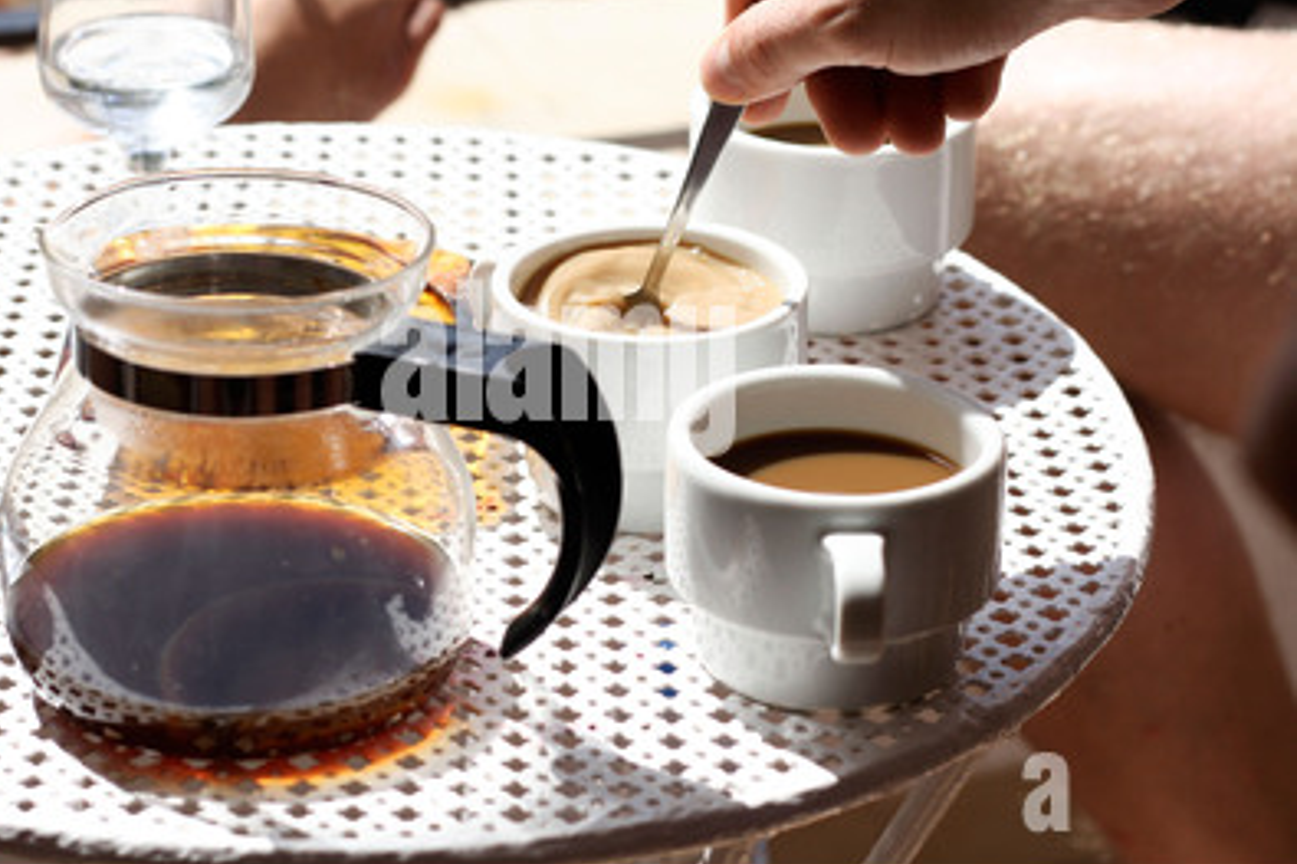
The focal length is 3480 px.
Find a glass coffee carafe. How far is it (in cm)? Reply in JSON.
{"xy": [267, 468], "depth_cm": 89.7}
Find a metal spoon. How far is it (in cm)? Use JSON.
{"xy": [684, 202], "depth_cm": 105.0}
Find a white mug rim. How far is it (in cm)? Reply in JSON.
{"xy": [832, 500], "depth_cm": 88.4}
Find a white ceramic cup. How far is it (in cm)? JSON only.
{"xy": [832, 550], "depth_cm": 88.3}
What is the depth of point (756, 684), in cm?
92.1
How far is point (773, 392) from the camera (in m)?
0.950
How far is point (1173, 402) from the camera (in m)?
1.439
